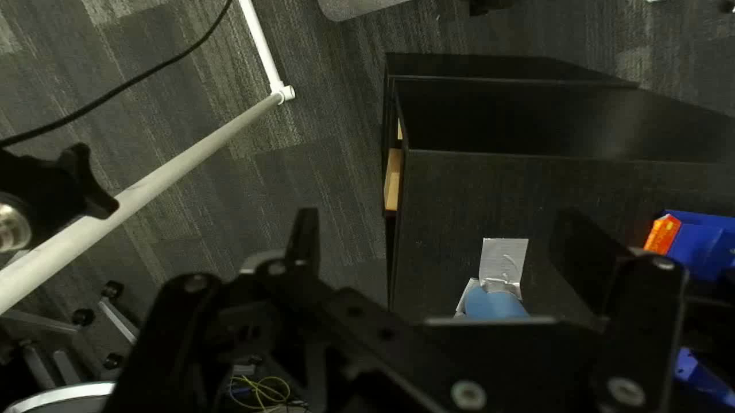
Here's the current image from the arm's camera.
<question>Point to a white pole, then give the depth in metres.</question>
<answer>x=189, y=158, 0.745 meters</answer>
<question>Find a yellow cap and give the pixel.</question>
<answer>I can't answer that: there isn't a yellow cap in the photo.</answer>
